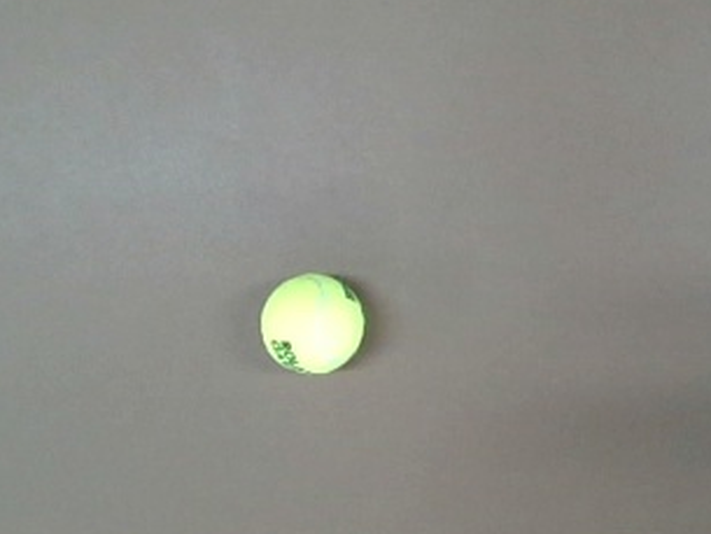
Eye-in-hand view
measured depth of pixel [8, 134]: 0.672m.
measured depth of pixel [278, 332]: 0.607m.
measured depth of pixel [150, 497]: 0.678m.
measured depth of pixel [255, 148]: 0.652m.
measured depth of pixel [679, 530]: 0.634m.
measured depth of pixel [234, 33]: 0.649m.
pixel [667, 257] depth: 0.622m.
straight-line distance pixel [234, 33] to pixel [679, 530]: 0.478m.
